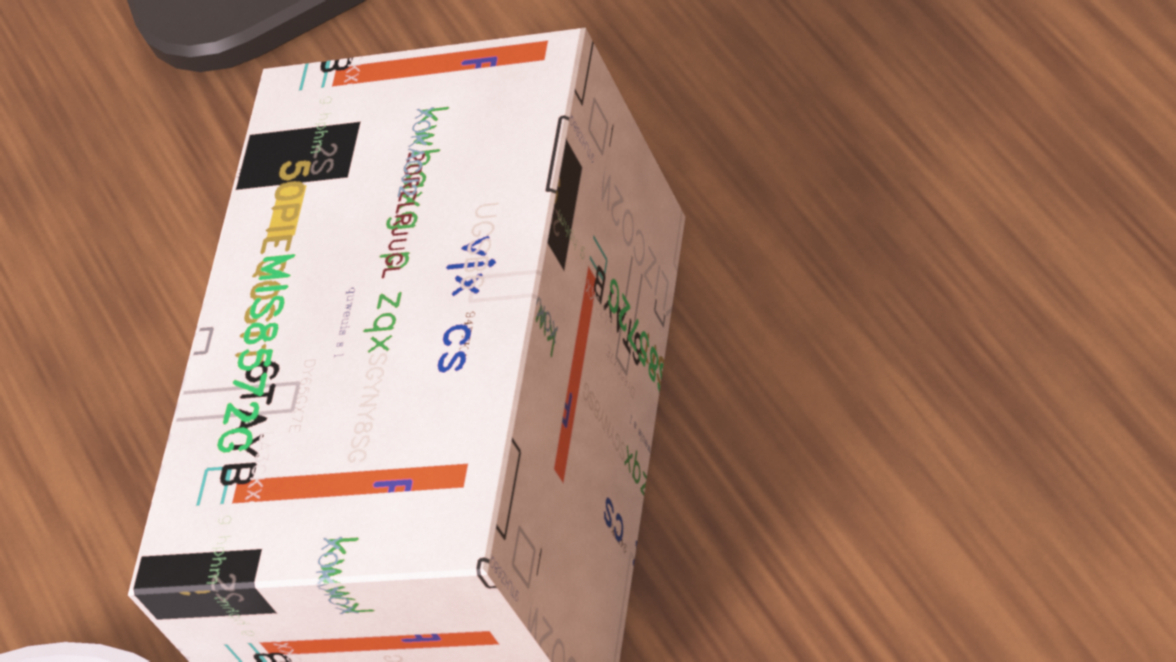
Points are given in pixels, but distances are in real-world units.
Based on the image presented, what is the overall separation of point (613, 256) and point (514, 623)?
0.095m

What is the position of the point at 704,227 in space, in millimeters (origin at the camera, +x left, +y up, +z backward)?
(-26, 23, -647)

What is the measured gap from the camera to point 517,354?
55.4 cm

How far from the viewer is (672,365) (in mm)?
627

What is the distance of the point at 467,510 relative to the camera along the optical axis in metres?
0.537

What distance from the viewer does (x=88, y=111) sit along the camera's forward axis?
2.426 ft

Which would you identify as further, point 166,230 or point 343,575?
point 166,230

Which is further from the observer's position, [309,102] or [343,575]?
[309,102]

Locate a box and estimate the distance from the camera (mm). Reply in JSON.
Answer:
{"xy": [422, 368], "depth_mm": 561}

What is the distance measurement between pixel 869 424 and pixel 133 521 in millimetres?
171

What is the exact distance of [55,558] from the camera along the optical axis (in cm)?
65.7

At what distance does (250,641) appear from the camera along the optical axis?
563 millimetres

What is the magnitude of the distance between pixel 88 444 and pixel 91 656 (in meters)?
0.080

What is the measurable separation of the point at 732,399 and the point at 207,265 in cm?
14.7

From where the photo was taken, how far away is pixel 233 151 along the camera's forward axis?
2.338 ft

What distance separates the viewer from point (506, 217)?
57.6 cm

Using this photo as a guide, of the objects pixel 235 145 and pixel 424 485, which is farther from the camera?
pixel 235 145

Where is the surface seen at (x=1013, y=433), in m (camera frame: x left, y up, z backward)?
(-0.086, -0.021, -0.587)
